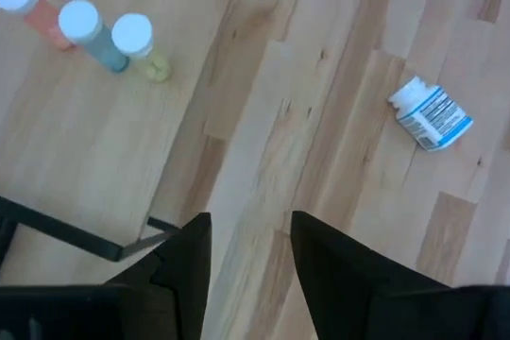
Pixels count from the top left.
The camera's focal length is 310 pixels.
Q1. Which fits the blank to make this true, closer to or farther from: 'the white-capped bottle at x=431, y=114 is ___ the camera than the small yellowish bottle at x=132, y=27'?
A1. farther from

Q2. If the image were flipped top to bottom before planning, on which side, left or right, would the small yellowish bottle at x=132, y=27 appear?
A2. left

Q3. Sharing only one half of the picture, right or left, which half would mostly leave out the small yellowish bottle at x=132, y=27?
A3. right

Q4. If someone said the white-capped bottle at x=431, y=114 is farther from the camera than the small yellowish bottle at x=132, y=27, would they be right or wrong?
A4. right

